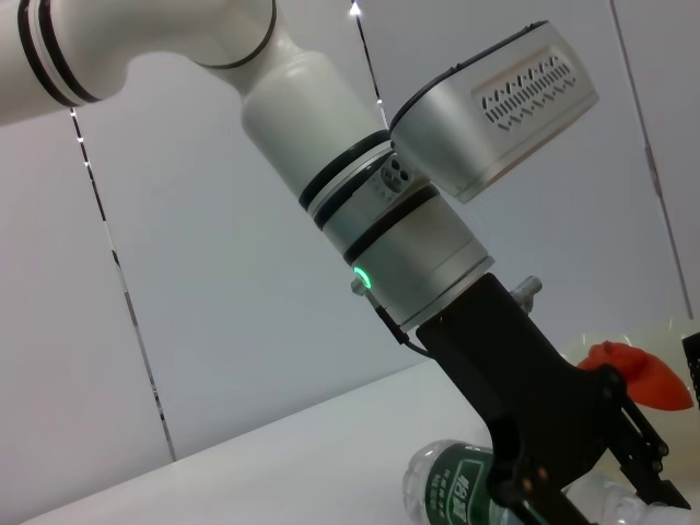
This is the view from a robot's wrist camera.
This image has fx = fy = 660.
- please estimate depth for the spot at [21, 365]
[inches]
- 29.3 in
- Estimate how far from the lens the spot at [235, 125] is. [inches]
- 33.7 in
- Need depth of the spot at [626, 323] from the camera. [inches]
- 26.7 in
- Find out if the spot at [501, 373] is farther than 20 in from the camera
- no
